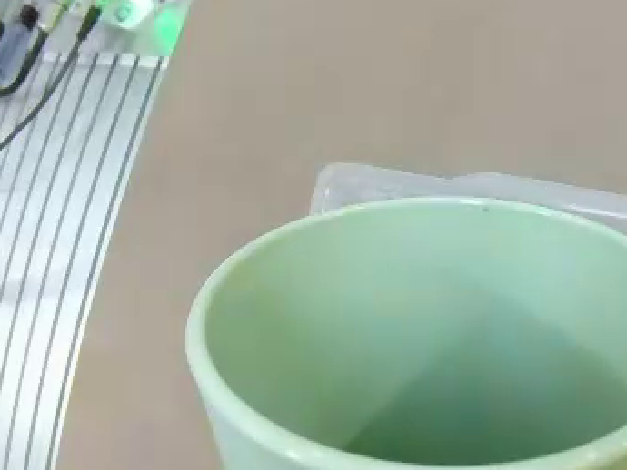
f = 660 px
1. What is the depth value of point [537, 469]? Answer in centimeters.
6.6 cm
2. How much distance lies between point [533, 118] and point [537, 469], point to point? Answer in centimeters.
29.3 cm
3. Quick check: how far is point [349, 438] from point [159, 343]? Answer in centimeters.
26.5 cm
